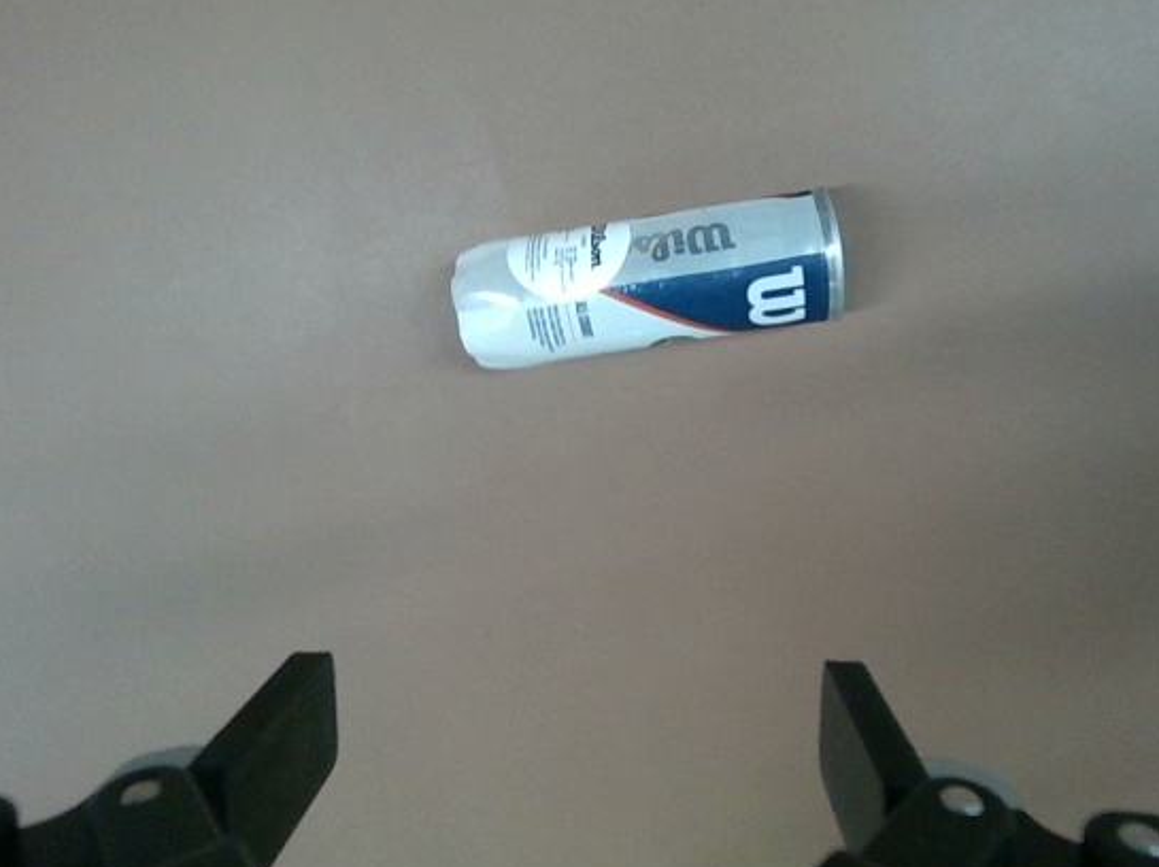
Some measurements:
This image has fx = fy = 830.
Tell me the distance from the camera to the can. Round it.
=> 17 inches.
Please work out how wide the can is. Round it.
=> 3 inches.
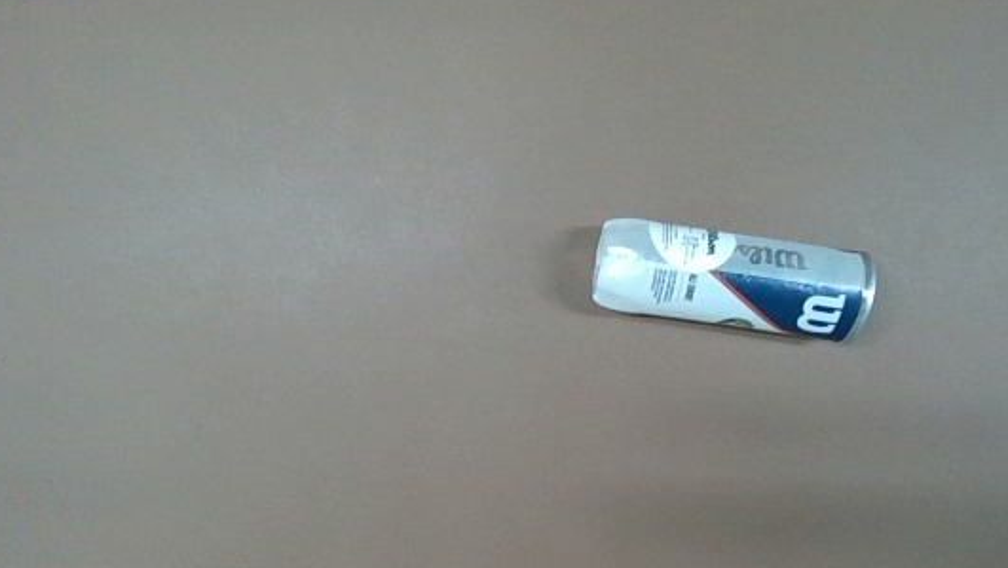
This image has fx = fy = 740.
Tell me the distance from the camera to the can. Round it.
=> 22 inches.
